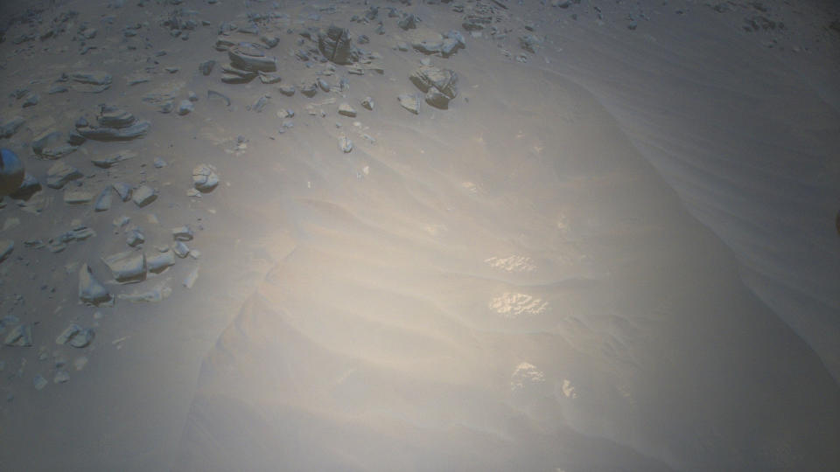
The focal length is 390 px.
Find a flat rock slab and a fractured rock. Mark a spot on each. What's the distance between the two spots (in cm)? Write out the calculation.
Flat rock slab: pixel (250, 59), depth ≈ 315.2 cm
Fractured rock: pixel (436, 85), depth ≈ 334.7 cm
Offset across the image ≈ 153.0 cm
Depth offset = 334.7 − 315.2 = 19.5 cm
Total distance = √(offset across the image² + depth offset²) = √(153.0² + 19.5²) = 154.2 cm
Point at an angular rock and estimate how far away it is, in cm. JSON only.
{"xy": [113, 126], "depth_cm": 270.1}
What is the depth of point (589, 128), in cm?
332.9
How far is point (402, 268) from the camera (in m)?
2.42
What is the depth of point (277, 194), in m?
2.60
